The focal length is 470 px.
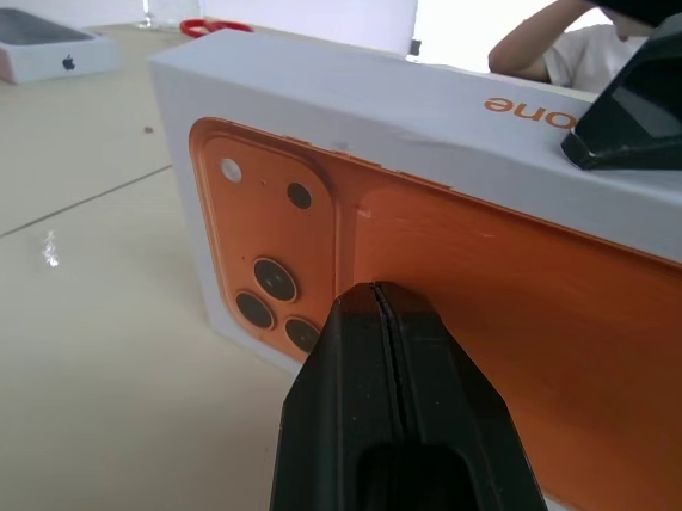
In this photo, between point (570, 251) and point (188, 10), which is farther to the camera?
point (188, 10)

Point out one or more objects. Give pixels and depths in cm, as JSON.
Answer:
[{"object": "person", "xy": [545, 39], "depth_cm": 96.8}]

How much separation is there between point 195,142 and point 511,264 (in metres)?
0.08

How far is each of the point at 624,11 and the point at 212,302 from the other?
15.6 centimetres

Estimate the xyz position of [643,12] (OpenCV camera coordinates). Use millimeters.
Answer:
(90, -72, 140)

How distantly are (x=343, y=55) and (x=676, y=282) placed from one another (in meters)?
0.08

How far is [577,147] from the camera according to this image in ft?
0.25

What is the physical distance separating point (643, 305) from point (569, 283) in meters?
0.01

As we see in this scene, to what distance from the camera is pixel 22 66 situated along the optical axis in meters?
0.37

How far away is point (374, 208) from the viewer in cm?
9.6

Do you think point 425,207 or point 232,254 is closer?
point 425,207

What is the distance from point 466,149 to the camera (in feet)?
0.26

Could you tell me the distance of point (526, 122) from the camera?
0.09 metres

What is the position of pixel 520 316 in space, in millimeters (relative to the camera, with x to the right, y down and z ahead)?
(33, 12, 88)

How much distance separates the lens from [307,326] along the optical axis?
13.0 cm

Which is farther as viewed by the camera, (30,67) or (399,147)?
(30,67)

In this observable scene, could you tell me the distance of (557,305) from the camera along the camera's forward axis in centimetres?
8.3

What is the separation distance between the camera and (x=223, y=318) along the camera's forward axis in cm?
15.3
